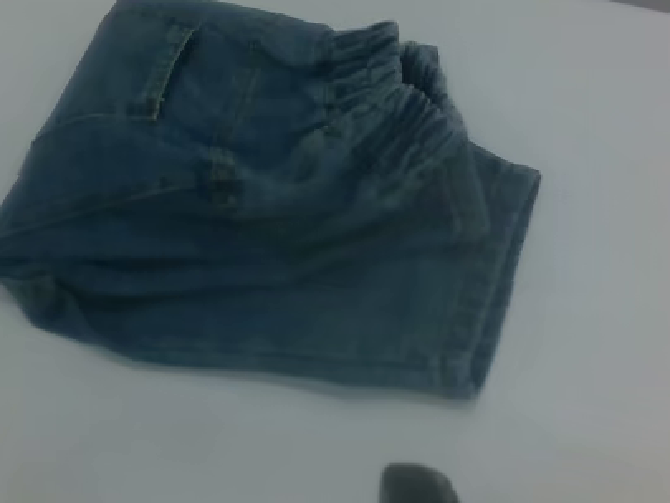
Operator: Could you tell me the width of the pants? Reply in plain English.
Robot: Close to 28.8 cm.
